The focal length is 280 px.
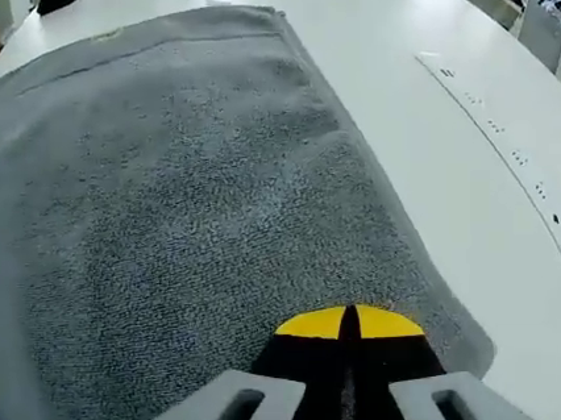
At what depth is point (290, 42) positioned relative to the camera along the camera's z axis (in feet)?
0.688

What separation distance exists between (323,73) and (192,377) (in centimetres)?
21.9

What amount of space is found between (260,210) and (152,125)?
0.278 feet

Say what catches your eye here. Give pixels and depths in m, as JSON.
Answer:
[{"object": "white table", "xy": [485, 74], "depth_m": 0.265}, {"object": "grey towel", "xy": [181, 166], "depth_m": 0.137}]

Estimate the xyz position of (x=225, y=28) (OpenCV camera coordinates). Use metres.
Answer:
(-0.057, -0.156, 0.206)

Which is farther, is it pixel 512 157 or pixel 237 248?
pixel 512 157

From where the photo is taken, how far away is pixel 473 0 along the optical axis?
1.648m

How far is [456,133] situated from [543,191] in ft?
0.375

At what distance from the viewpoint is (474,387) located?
4.6 centimetres

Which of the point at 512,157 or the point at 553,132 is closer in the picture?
the point at 512,157

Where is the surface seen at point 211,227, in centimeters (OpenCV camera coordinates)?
(-3.2, 0.8, 12.5)

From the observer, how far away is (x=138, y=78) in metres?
0.166

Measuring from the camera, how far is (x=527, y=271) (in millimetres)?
136

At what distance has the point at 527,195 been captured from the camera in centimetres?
17.0

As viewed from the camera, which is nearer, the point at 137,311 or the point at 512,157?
the point at 137,311

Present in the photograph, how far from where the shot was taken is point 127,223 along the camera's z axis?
0.396 feet

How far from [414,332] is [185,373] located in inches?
3.60

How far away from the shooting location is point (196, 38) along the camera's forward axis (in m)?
0.195
